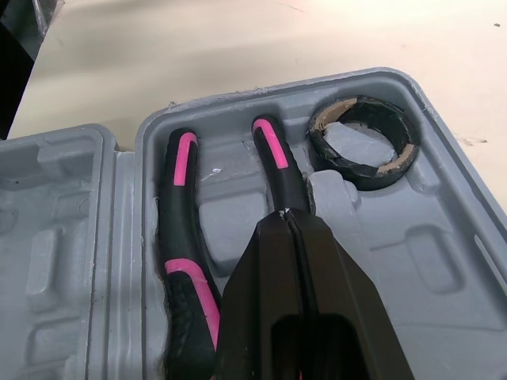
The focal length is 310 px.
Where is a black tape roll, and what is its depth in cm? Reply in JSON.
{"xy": [381, 115], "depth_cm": 13.4}
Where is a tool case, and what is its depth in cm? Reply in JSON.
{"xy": [83, 308], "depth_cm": 9.8}
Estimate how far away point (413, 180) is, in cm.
12.1
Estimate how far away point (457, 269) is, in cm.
10.3
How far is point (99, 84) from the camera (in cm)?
17.8
